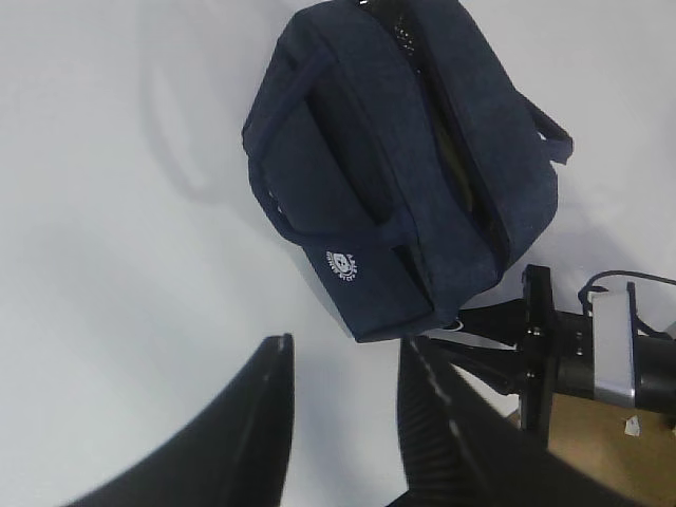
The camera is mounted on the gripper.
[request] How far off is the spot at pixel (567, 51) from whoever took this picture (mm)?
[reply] 620mm
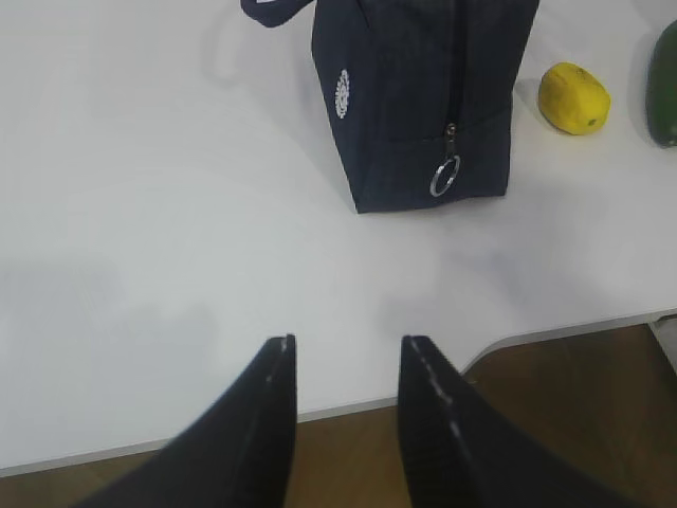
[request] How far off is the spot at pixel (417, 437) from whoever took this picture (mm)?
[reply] 99mm
